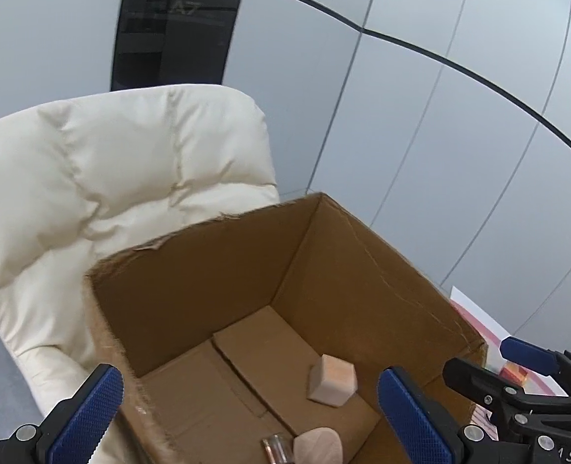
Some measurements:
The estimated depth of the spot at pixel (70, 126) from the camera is 28 cm.
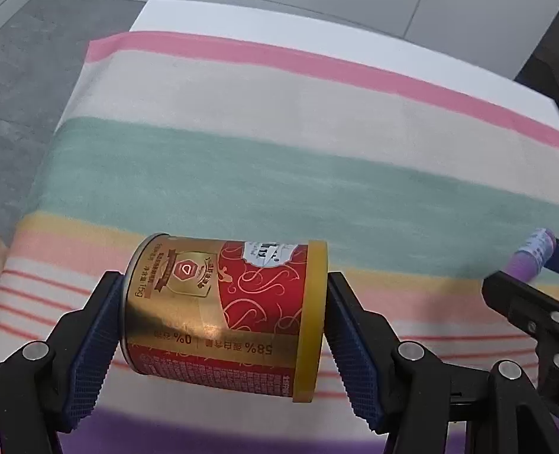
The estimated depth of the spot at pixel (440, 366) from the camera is 8 cm.
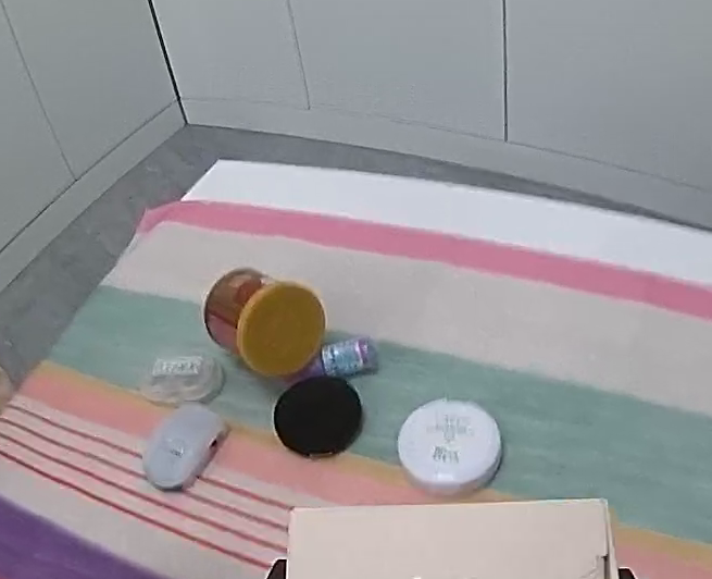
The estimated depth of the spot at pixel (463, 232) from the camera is 50 cm.
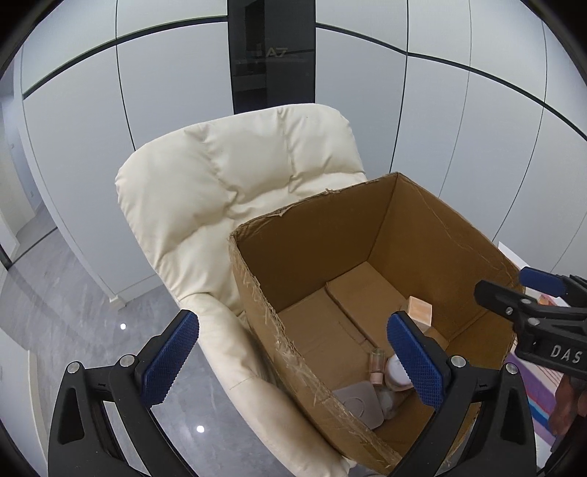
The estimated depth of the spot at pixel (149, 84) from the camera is 45 cm.
